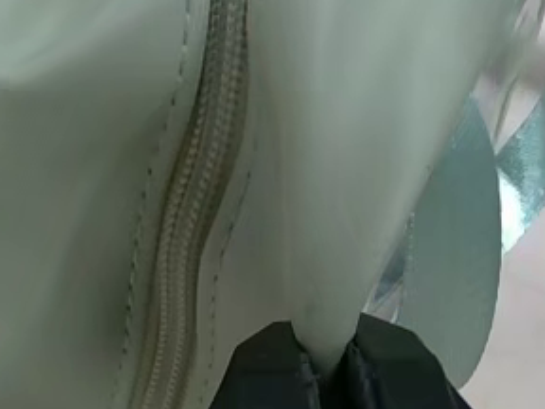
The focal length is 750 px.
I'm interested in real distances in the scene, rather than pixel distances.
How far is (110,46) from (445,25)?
43mm

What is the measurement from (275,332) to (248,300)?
20 mm

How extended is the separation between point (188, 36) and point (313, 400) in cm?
5.0

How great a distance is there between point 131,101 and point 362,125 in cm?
3.1

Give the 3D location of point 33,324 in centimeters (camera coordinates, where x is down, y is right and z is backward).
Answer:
(1.8, -3.7, -11.2)

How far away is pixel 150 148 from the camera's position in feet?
0.34

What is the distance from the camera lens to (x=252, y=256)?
104 millimetres

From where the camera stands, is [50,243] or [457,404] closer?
[457,404]

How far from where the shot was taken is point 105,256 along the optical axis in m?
0.11

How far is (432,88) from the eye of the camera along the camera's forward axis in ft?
0.31

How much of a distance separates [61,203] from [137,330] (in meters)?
0.02

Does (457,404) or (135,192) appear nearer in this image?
(457,404)

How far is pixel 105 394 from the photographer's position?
0.388 ft

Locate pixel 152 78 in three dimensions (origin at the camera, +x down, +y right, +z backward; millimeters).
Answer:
(-16, -15, -98)

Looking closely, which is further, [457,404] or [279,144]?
[279,144]

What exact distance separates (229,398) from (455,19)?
6.0cm

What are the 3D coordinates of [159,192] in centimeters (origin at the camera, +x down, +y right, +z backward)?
(-0.2, -1.6, -10.6)

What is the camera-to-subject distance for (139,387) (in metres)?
0.12

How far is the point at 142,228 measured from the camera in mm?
109

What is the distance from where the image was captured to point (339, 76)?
9.2cm

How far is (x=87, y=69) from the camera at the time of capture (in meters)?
0.10
